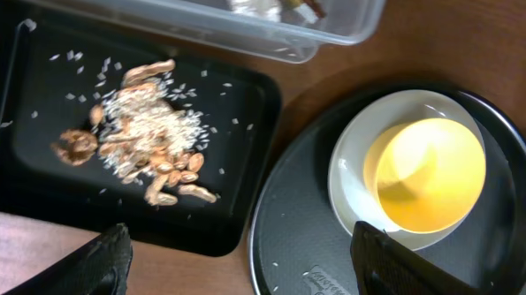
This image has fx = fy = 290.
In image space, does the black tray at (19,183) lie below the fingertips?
no
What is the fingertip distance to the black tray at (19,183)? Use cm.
30.2
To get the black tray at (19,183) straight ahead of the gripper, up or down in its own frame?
down
